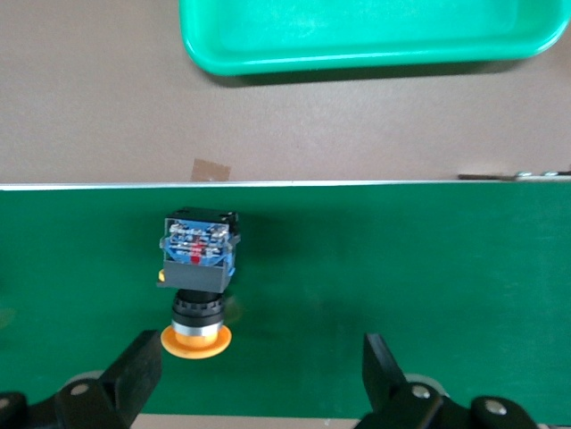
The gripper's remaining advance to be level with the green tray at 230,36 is 4.3 inches.
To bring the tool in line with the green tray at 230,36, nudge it left.
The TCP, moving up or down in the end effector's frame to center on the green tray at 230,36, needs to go 7.1 inches up.
